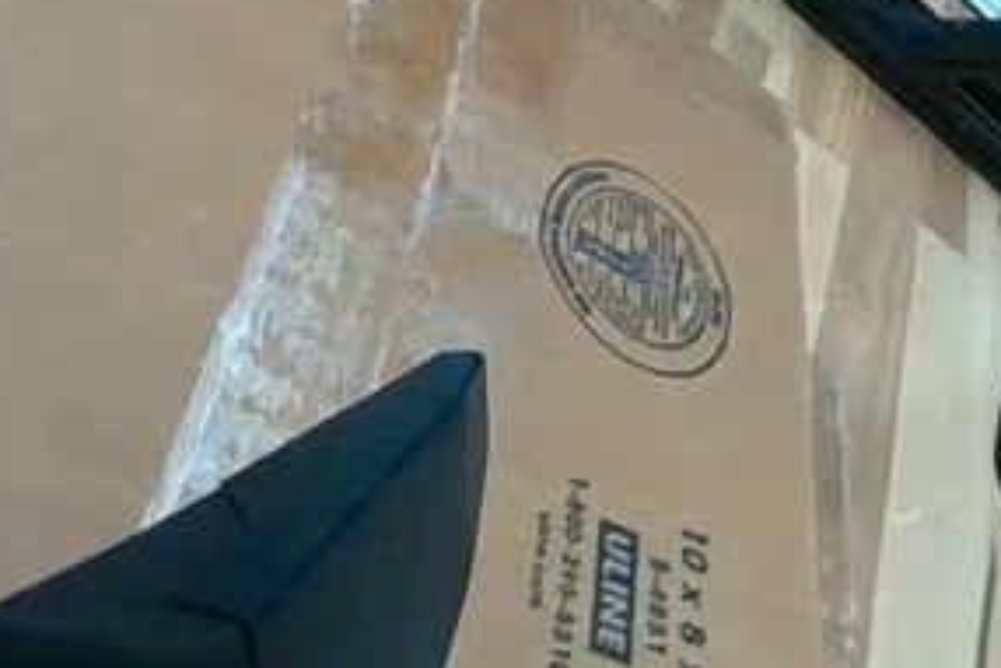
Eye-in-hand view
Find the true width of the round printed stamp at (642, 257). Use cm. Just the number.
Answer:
5.4
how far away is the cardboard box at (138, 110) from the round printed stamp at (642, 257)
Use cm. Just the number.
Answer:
11.1
